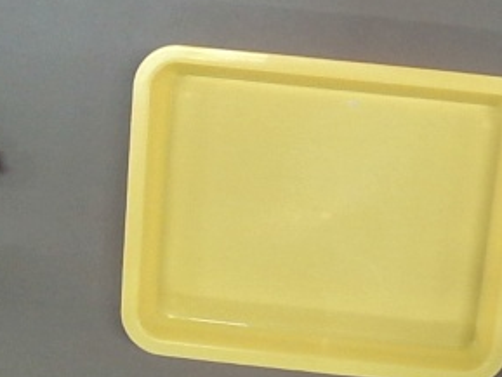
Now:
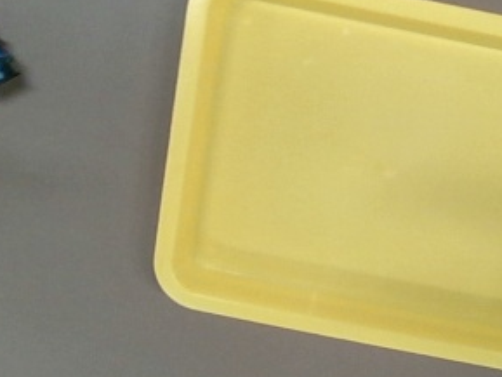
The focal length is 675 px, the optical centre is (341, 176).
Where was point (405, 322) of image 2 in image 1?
[354, 350]
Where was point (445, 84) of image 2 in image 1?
[365, 131]
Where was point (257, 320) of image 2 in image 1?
[219, 360]
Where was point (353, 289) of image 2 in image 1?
[305, 325]
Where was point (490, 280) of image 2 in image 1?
[428, 305]
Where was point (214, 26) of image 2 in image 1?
[158, 101]
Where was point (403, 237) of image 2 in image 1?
[345, 272]
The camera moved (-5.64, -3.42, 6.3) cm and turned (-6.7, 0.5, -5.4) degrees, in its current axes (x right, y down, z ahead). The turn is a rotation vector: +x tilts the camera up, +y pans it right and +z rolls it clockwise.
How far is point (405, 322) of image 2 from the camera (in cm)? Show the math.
In image 1: (354, 350)
Lens distortion: small
Without the rotation = (354, 350) rotated by (6.7, -0.5, 5.4) degrees = (335, 268)
Parallax in x = 335 − 405 = -70 px
Pixels from centre = 335 − 341 = -6 px
Depth = (focal length × move right − pixels from centre × move ahead) ÷ parallax = (675 × (-5.64) − (-6) × 6.3) ÷ (-70) = (-3807 − (-37.8)) ÷ (-70) = -3769.2 ÷ (-70) = 53.8 cm
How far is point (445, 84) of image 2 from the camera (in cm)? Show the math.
In image 1: (365, 131)
Lens distortion: small
Without the rotation = (365, 131) rotated by (6.7, -0.5, 5.4) degrees = (367, 53)
Parallax in x = 367 − 445 = -78 px
Pixels from centre = 367 − 341 = 26 px
Depth = (focal length × move right − pixels from centre × move ahead) ÷ parallax = (675 × (-5.64) − 26 × 6.3) ÷ (-78) = (-3807 − 163.8) ÷ (-78) = -3970.8 ÷ (-78) = 50.9 cm
